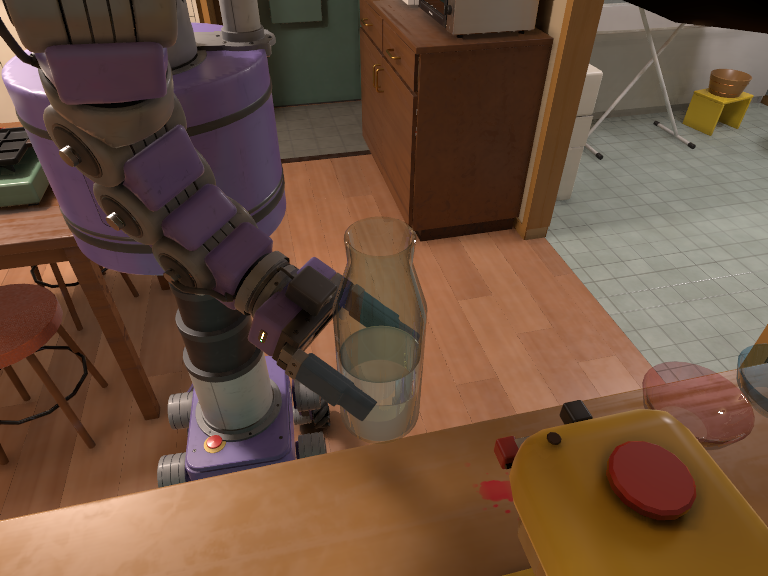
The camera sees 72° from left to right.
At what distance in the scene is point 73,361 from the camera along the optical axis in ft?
6.149

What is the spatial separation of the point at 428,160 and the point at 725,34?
2.553 metres

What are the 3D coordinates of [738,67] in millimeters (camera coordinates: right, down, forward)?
(2375, -1477, 3526)

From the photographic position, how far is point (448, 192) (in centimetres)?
229.8

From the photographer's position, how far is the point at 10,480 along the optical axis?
1522 millimetres

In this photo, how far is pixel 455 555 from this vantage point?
1.736 ft

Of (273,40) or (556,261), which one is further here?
(556,261)

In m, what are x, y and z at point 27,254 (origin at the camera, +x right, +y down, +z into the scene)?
(-0.845, -0.079, 1.248)

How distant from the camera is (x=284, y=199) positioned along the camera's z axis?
886mm

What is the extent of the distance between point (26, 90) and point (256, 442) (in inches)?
31.54

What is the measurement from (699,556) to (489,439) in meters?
0.430

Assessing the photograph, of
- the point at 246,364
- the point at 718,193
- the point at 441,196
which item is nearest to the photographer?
the point at 246,364

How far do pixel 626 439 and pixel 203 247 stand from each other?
0.382 metres

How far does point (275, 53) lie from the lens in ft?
11.440

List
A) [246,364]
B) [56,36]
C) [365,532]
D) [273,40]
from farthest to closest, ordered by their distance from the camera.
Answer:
[246,364]
[273,40]
[365,532]
[56,36]

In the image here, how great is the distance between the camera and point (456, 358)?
6.194 ft

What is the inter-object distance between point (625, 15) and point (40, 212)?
3997 millimetres

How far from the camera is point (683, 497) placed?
22.1cm

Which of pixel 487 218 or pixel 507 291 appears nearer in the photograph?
pixel 507 291

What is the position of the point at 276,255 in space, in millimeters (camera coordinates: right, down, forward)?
(-102, -31, 501)

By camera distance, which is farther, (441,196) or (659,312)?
(441,196)

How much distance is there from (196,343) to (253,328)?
1.903ft

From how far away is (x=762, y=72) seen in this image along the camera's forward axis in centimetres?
359.6
